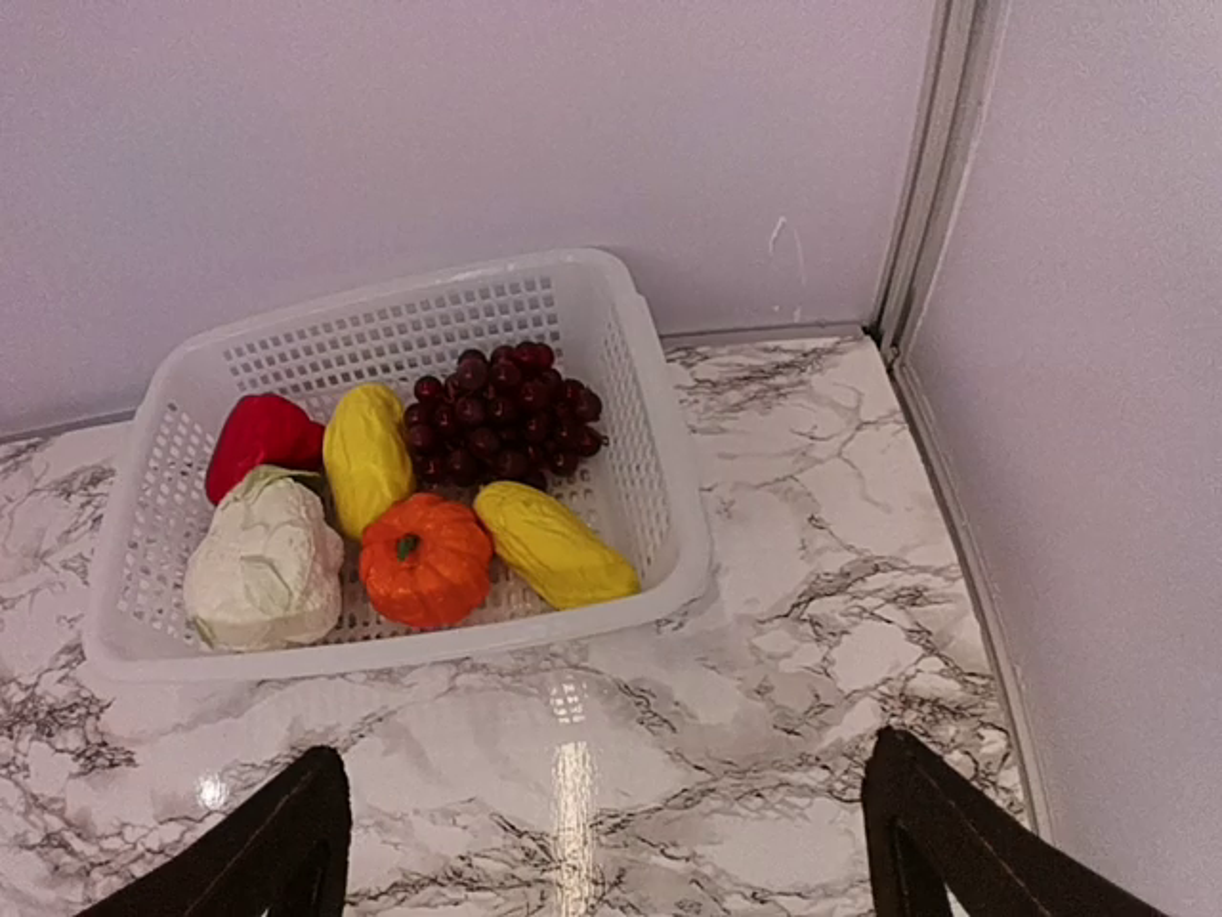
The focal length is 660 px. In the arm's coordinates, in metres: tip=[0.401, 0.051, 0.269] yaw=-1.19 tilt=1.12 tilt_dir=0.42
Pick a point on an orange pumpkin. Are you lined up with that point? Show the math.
Orange pumpkin: at (426, 553)
Going straight down, the gripper lands at: (641, 861)
Error right in the picture ≈ -0.109 m
Error up in the picture ≈ 0.159 m
Picture right, in the arm's axes = (cos(yaw), sin(yaw)) = (cos(-1.19), sin(-1.19)) = (0.372, -0.928)
Picture up, in the arm's axes = (-sin(yaw), cos(yaw)) = (0.928, 0.372)
Move = error right × picture right + error up × picture up = -0.109 × (0.372, -0.928) + 0.159 × (0.928, 0.372) = (0.107, 0.160) m
New position = tip + move = (0.401, 0.051) + (0.107, 0.160) = (0.508, 0.211) m
Distance to move = √(0.107² + 0.160²) = 0.192 m
Lined up (within 0.02 m)? 0.192 ≥ 0.02, so no
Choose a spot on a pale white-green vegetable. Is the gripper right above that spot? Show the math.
Pale white-green vegetable: at (260, 583)
Going straight down, the gripper lands at: (641, 861)
Error right in the picture ≈ -0.198 m
Error up in the picture ≈ 0.130 m
Picture right, in the arm's axes = (cos(yaw), sin(yaw)) = (cos(-1.19), sin(-1.19)) = (0.372, -0.928)
Picture up, in the arm's axes = (-sin(yaw), cos(yaw)) = (0.928, 0.372)
Move = error right × picture right + error up × picture up = -0.198 × (0.372, -0.928) + 0.130 × (0.928, 0.372) = (0.047, 0.232) m
New position = tip + move = (0.401, 0.051) + (0.047, 0.232) = (0.448, 0.283) m
Distance to move = √(0.047² + 0.232²) = 0.237 m
Lined up (within 0.02 m)? 0.237 ≥ 0.02, so no
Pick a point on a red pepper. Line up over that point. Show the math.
Red pepper: at (270, 430)
Going straight down, the gripper lands at: (641, 861)
Error right in the picture ≈ -0.232 m
Error up in the picture ≈ 0.248 m
Picture right, in the arm's axes = (cos(yaw), sin(yaw)) = (cos(-1.19), sin(-1.19)) = (0.372, -0.928)
Picture up, in the arm's axes = (-sin(yaw), cos(yaw)) = (0.928, 0.372)
Move = error right × picture right + error up × picture up = -0.232 × (0.372, -0.928) + 0.248 × (0.928, 0.372) = (0.144, 0.308) m
New position = tip + move = (0.401, 0.051) + (0.144, 0.308) = (0.545, 0.359) m
Distance to move = √(0.144² + 0.308²) = 0.340 m
Lined up already (within 0.02 m)? 0.340 ≥ 0.02, so no
